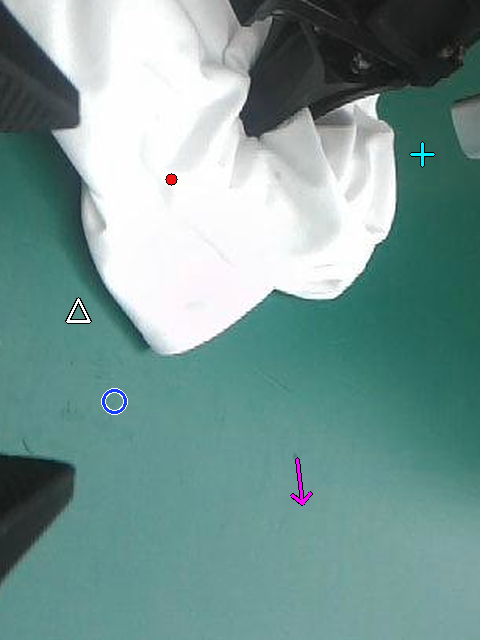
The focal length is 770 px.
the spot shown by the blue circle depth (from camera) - 345 mm
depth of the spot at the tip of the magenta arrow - 422 mm
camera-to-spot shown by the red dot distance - 339 mm
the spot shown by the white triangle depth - 335 mm
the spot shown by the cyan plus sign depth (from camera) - 507 mm
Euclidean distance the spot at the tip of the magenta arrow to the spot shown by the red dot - 191 mm
